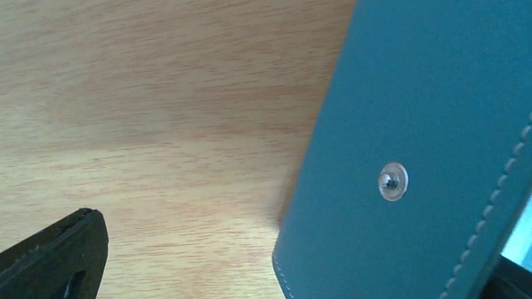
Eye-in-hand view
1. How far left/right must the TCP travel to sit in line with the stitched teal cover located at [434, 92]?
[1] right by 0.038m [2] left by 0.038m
[1]
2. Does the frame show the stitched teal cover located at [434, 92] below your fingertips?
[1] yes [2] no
[2]
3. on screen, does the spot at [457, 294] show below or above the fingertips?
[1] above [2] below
[2]
